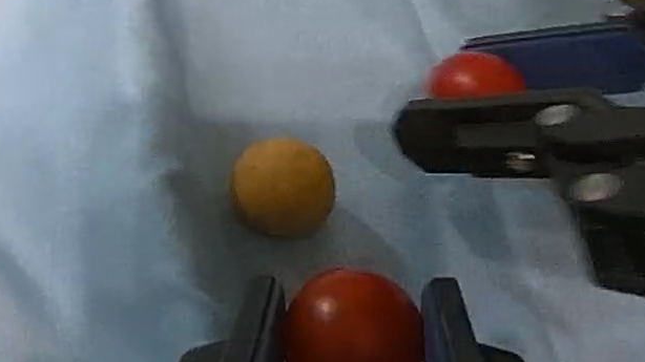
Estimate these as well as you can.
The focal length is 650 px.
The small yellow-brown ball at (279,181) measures 1.0 in across.
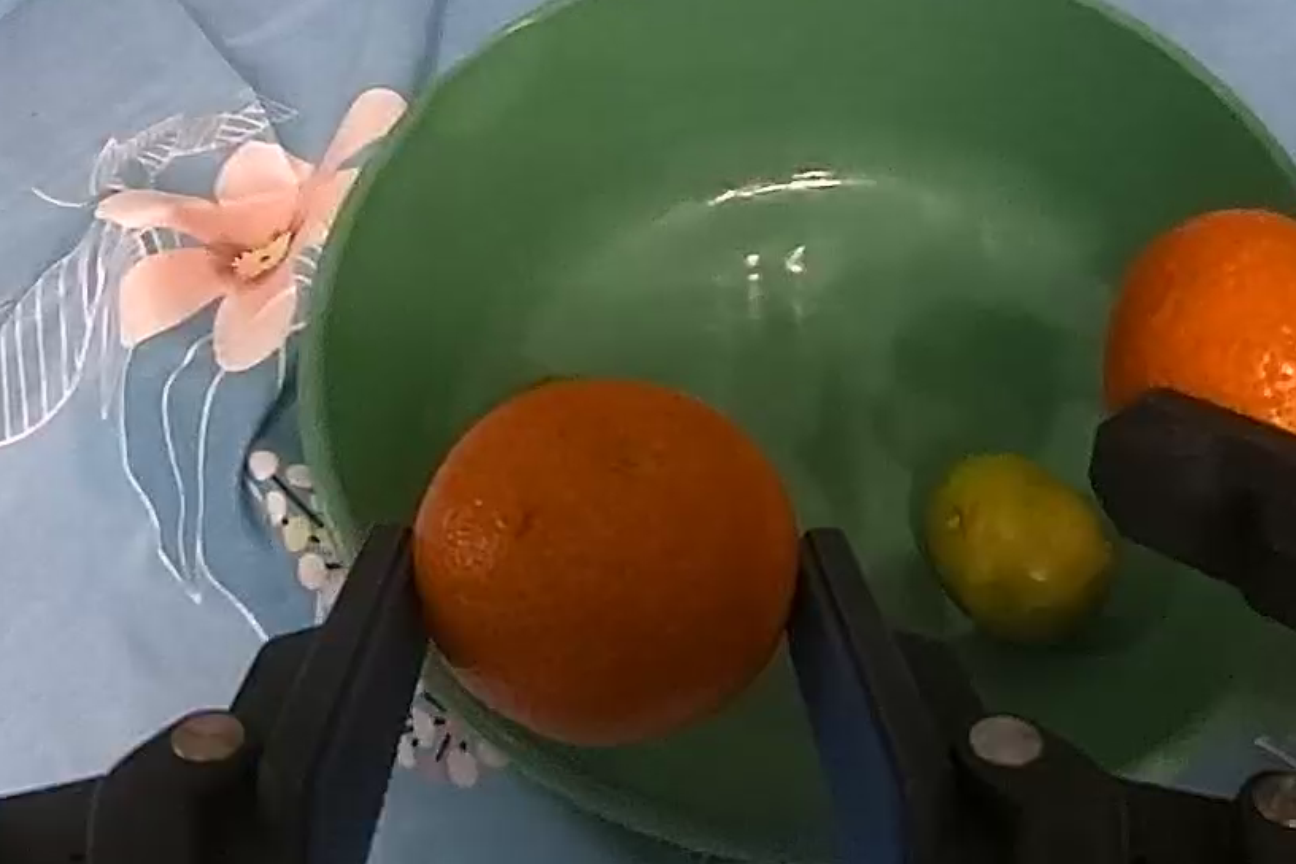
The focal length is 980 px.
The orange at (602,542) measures 1.7 in across.
